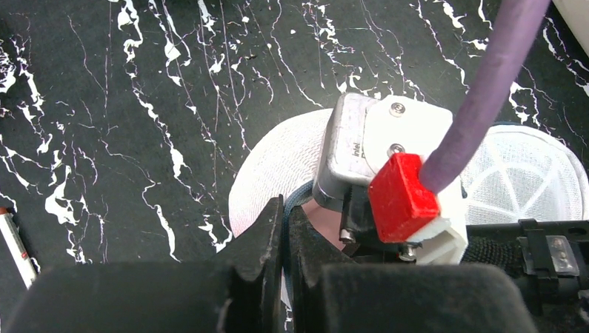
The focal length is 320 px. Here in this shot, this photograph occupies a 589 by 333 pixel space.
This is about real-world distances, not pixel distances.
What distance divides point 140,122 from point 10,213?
0.157m

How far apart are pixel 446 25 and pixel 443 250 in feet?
0.900

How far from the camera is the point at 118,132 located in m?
0.310

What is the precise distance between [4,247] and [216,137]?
235 millimetres

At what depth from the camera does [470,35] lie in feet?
1.003

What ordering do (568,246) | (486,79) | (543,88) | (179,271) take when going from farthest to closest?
(543,88), (568,246), (486,79), (179,271)

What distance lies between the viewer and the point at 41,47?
0.317 m

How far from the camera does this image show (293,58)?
310 mm

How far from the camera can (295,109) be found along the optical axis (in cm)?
30.6

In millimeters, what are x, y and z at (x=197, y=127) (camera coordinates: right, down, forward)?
(-94, -38, 308)

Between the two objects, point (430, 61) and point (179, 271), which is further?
point (430, 61)

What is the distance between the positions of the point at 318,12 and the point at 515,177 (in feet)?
0.776

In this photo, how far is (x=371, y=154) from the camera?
0.102 meters

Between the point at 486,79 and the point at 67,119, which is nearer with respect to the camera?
the point at 486,79

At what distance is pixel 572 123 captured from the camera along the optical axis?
0.298 meters

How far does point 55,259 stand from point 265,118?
0.246m

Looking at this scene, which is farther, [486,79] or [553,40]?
[553,40]

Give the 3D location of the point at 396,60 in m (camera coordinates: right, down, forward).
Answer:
(0.098, -0.102, 0.307)

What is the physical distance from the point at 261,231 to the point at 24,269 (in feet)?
1.057

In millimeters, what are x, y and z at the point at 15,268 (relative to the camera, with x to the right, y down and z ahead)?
(-271, 99, 304)

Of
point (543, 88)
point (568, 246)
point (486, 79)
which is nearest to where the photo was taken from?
point (486, 79)

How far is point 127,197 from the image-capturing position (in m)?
0.306

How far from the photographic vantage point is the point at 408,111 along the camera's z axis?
0.361 feet
